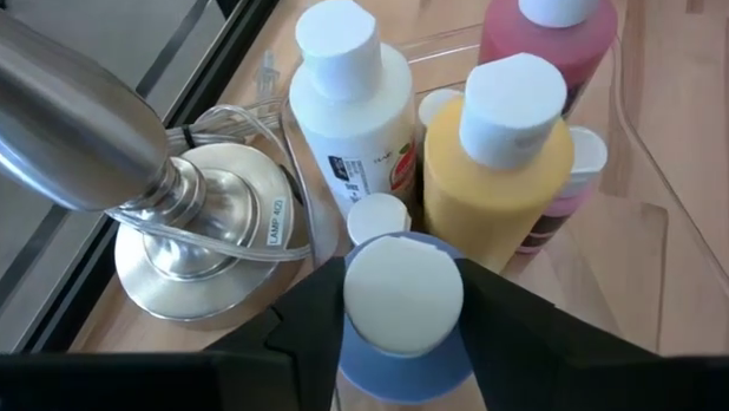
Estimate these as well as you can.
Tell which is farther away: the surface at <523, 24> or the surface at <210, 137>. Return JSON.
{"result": "surface at <210, 137>"}
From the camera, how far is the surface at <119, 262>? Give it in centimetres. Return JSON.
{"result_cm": 24.7}
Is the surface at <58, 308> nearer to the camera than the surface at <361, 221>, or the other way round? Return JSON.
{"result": "surface at <361, 221>"}
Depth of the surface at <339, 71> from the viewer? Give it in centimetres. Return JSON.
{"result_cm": 12.9}
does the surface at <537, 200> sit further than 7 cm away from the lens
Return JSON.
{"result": true}
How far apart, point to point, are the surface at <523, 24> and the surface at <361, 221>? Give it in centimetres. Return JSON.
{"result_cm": 9.7}
